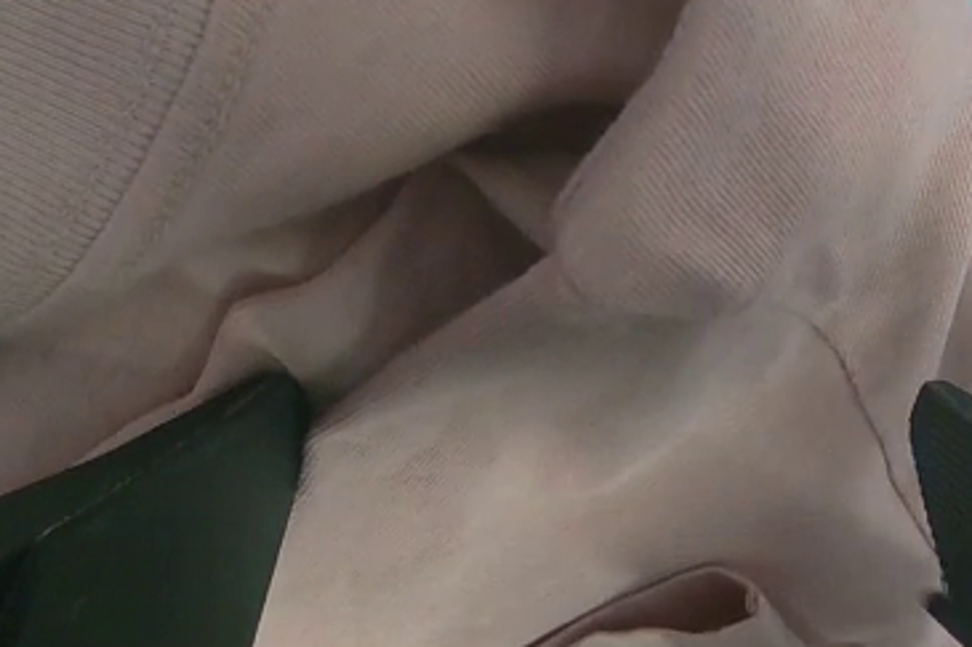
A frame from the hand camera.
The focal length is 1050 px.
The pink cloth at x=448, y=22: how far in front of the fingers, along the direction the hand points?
18 millimetres.
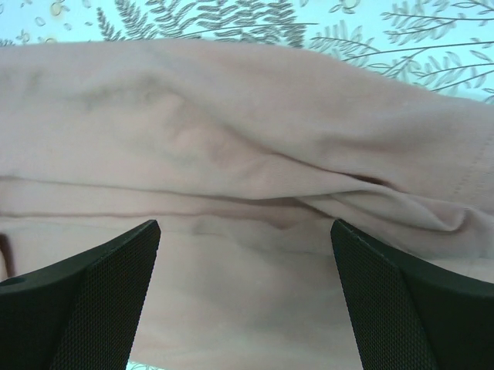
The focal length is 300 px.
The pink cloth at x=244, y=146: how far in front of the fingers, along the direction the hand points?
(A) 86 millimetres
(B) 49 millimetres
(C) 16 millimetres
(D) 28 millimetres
(B)
